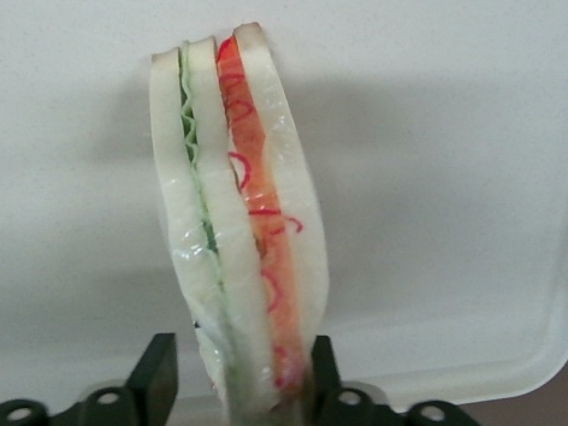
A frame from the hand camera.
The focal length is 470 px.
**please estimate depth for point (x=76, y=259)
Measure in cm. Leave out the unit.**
21.0

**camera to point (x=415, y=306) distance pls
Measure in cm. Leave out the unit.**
25.0

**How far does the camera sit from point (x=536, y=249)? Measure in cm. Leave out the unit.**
24.8

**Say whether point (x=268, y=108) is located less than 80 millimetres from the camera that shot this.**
No

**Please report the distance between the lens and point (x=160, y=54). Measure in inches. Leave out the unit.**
7.1

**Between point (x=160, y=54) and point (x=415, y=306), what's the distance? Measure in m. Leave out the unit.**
0.177

